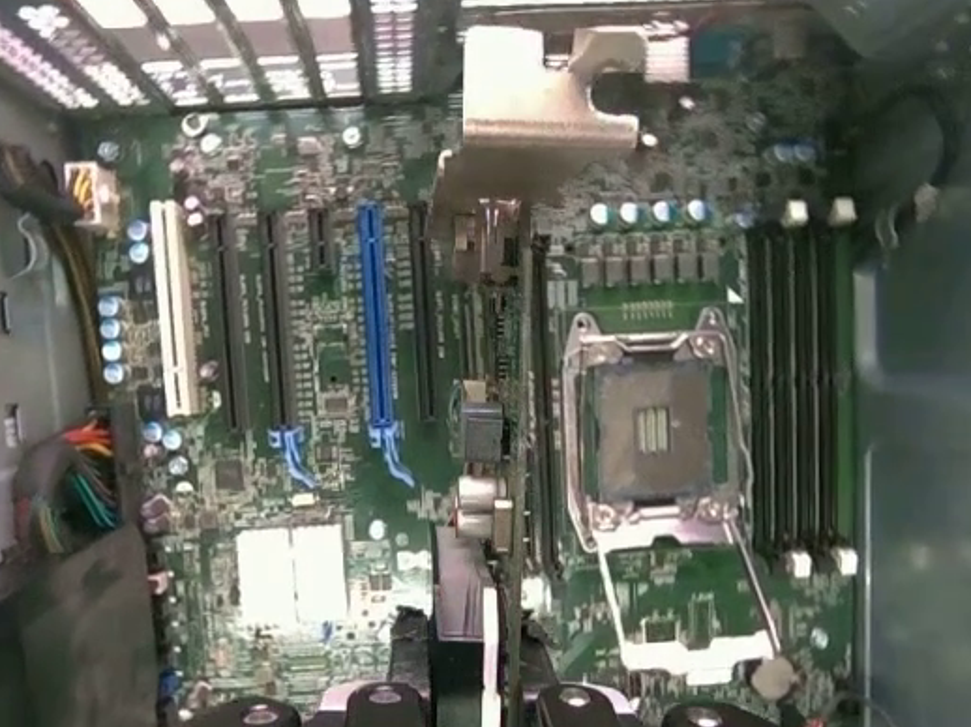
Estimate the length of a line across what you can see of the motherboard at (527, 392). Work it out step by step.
Physical size: about 30.4 cm
Endpoints: (143, 430), (850, 361)
Apparent size = sqrt((850 - 143)^2 + (430 - 361)^2) = 710 px
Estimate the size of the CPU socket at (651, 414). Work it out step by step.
Physical size: about 8.6 cm
Endpoints: (646, 334), (661, 536)
Apparent size = sqrt((661 - 646)^2 + (536 - 334)^2) = 203 px
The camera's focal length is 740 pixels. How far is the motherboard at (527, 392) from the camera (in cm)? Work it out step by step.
Depth = focal length * physical size / apparent size = 740 * 30.4 / 710 = 31.7 cm
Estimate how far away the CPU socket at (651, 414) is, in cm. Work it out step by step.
Depth = focal length * physical size / apparent size = 740 * 8.6 / 203 = 31.3 cm
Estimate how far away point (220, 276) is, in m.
0.304
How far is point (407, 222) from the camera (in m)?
0.309
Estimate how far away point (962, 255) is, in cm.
26.0
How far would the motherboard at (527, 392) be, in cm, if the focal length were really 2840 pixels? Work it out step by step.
Depth = focal length * physical size / apparent size = 2840 * 30.4 / 710 = 121.6 cm
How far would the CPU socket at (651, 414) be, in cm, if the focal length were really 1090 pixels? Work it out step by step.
Depth = focal length * physical size / apparent size = 1090 * 8.6 / 203 = 46.2 cm
